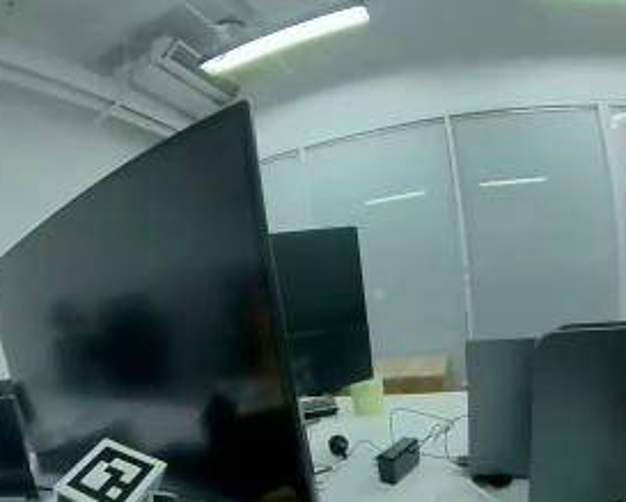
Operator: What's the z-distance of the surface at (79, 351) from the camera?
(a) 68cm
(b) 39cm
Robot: (b) 39cm
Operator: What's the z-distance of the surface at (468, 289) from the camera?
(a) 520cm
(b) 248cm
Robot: (b) 248cm
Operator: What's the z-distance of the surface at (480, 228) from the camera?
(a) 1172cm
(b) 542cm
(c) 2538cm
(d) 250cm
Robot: (d) 250cm
